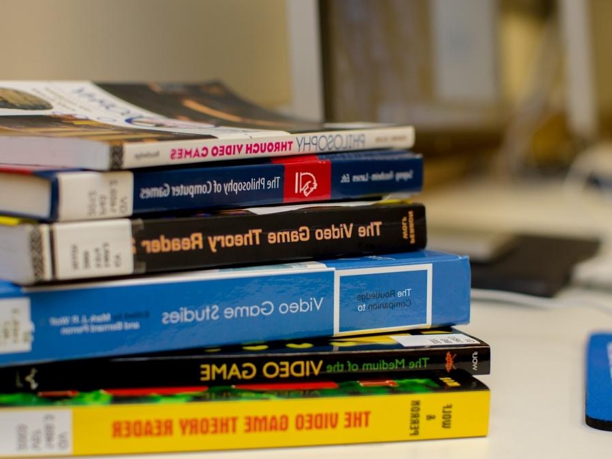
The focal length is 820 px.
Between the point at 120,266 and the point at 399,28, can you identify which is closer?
the point at 120,266

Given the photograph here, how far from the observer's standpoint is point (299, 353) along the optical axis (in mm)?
462

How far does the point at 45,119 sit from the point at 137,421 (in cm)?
20

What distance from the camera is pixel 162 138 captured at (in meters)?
0.45

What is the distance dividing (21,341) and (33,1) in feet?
1.33

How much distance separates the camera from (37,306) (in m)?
0.42

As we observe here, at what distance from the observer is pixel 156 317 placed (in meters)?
0.44

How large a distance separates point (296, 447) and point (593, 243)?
615 millimetres

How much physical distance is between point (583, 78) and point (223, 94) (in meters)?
1.03

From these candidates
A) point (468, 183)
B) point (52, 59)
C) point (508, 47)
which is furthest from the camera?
point (468, 183)

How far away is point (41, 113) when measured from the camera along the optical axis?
0.53m

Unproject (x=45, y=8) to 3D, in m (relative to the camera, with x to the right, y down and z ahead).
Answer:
(-0.23, -0.20, 0.73)

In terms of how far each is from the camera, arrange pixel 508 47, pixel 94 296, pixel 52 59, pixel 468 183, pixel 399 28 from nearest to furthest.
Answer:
pixel 94 296
pixel 52 59
pixel 399 28
pixel 508 47
pixel 468 183

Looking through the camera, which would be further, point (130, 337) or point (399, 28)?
point (399, 28)

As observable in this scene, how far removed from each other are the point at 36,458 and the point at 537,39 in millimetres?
1319

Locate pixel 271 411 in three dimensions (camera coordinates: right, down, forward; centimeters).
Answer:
(-2, 10, 45)

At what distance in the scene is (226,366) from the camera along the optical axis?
0.46m

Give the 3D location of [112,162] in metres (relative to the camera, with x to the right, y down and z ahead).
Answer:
(-0.10, -0.03, 0.42)

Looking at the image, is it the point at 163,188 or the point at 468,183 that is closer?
the point at 163,188

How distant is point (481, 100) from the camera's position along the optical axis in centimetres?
114

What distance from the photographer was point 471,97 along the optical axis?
1.10 m

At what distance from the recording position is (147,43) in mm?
824

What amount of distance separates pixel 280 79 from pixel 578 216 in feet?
1.92
